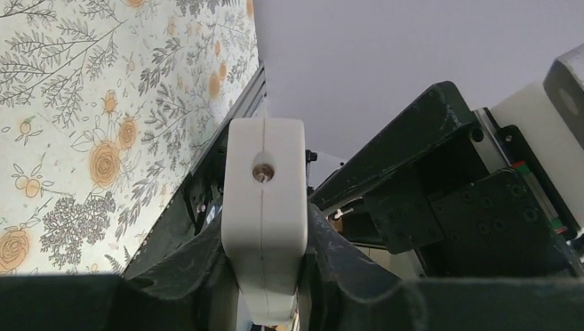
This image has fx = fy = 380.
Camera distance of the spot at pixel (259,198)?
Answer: 3.7 in.
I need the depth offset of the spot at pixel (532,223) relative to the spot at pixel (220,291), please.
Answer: 2.6 in.
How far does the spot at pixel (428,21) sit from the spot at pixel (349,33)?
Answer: 5.6 in.
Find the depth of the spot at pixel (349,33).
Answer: 28.8 in.
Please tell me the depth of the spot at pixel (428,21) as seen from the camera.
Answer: 27.3 in.
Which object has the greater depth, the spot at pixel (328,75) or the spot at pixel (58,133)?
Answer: The spot at pixel (328,75).
